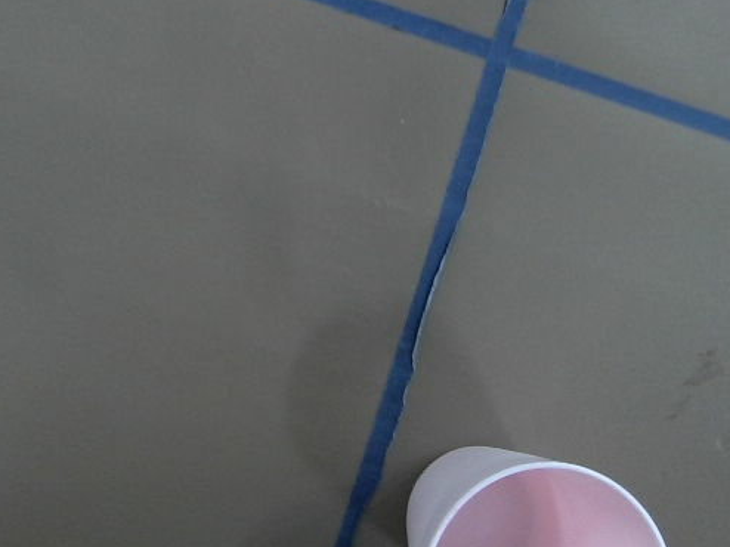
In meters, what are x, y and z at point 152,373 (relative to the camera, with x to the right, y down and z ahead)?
(-0.086, 0.040, 0.277)

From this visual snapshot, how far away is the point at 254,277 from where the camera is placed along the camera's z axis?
0.932 ft

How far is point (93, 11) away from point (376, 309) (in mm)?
175

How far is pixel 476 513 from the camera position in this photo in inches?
11.26

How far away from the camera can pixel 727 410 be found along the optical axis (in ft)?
0.988

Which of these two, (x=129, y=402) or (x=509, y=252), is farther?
(x=509, y=252)

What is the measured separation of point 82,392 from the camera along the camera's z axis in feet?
0.898

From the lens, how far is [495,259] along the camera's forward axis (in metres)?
0.295

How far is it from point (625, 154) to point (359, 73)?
12.2 centimetres

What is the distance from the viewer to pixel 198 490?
276mm

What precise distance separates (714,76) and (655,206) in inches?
2.65

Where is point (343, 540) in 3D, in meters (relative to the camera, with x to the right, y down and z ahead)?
(-0.009, 0.107, 0.280)

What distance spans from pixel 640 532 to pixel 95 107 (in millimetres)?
259

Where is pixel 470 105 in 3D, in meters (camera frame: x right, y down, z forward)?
(0.046, -0.073, 0.299)

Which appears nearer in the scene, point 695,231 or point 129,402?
point 129,402

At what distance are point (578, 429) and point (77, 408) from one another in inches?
8.09

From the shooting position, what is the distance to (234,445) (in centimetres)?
27.9

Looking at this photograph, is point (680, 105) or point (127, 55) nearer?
point (127, 55)

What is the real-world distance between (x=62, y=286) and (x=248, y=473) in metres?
0.107

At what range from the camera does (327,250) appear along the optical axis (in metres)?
0.288

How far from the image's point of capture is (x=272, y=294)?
284 mm
